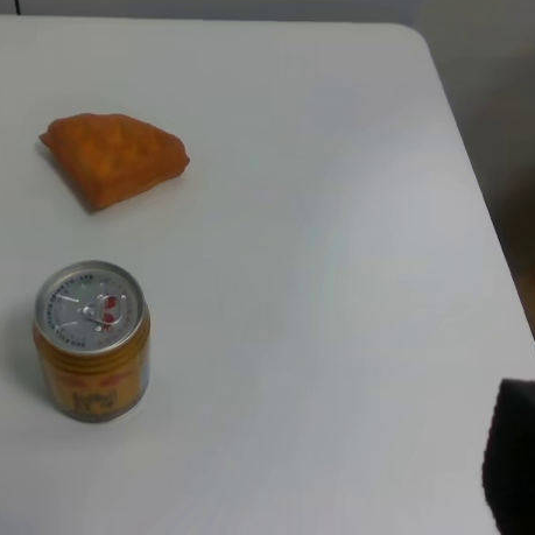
**Question:** need width of the can
**Answer:** 6.1 cm

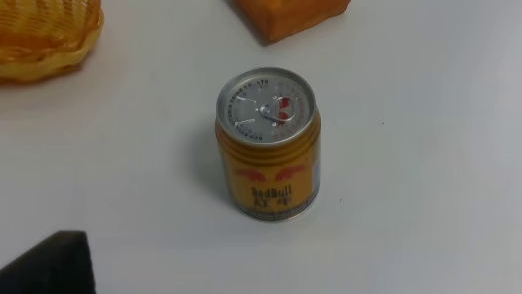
**Question:** need width of the gold drink can
**Answer:** 6.1 cm

